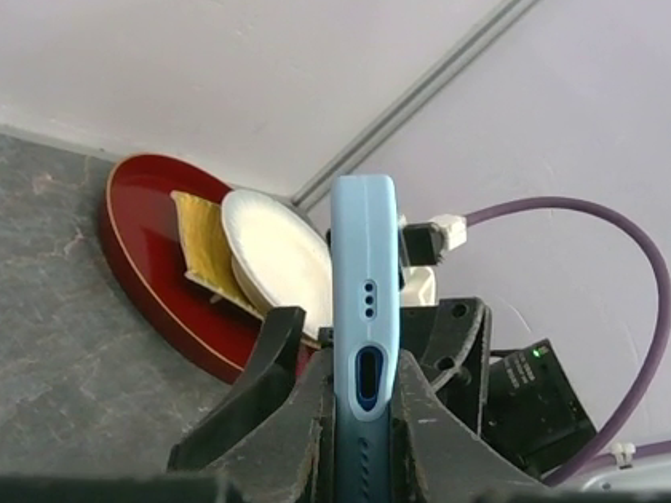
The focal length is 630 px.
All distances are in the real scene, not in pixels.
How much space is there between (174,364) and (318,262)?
26.5cm

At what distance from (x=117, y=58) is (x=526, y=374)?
47.4 centimetres

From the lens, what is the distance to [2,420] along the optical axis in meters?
0.371

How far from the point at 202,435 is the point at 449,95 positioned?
78.9cm

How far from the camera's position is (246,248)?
25.40 inches

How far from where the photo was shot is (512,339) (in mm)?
882

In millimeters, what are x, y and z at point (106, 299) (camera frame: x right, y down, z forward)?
(-183, 39, 512)

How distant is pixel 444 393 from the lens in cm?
28.2

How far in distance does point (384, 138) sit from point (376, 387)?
897mm

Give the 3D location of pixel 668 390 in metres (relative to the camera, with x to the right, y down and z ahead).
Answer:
(0.439, 0.183, 0.786)

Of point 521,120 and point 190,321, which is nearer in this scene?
point 190,321

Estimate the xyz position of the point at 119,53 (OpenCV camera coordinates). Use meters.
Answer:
(-0.200, -0.183, 0.602)

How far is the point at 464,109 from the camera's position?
0.940m

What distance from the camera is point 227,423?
10.85 inches

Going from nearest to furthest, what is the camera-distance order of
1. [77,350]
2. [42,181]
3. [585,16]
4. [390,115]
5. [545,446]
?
[545,446], [77,350], [42,181], [585,16], [390,115]

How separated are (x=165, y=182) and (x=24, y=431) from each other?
362 mm

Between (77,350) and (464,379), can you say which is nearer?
(464,379)

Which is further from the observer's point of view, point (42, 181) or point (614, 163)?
point (614, 163)

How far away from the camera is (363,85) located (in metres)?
0.879

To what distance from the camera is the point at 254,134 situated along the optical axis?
83.0cm

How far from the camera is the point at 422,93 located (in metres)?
0.954

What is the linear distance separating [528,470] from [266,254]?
39.8cm

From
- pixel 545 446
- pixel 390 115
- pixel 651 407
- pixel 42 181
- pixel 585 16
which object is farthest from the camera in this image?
pixel 390 115
